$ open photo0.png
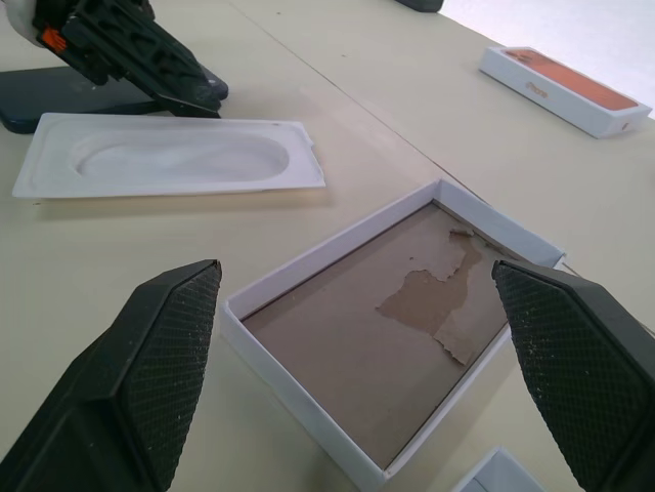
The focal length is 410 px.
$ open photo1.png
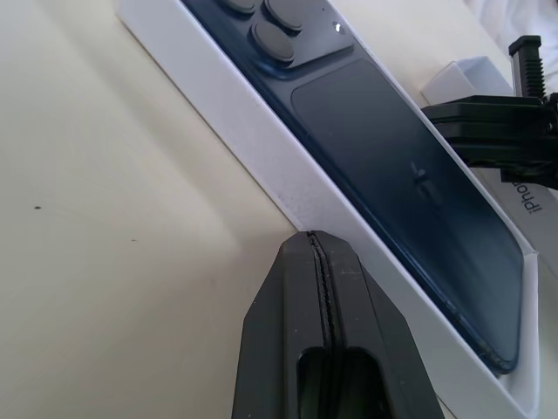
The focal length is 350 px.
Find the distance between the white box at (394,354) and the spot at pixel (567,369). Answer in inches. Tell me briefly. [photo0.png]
That's roughly 5.1 inches.

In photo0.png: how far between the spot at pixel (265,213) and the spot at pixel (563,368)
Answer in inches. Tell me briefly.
About 8.0 inches.

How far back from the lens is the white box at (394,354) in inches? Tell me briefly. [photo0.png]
It's roughly 7.7 inches from the lens.

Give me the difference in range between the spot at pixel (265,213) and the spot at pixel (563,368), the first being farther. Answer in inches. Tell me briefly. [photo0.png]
Approximately 7.2 inches.

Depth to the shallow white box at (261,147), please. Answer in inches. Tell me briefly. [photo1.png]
The shallow white box at (261,147) sits about 4.1 inches away.

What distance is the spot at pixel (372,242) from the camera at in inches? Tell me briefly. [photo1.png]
Around 3.7 inches.

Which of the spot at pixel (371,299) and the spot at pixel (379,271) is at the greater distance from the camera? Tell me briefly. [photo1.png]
The spot at pixel (379,271) sits farther back.

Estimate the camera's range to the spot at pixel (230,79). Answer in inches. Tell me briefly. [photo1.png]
About 3.9 inches from the camera.

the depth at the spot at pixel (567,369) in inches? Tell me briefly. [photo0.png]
About 2.8 inches.

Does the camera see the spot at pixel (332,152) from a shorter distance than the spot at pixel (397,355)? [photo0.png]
No

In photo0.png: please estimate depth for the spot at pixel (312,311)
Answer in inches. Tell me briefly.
About 8.1 inches.

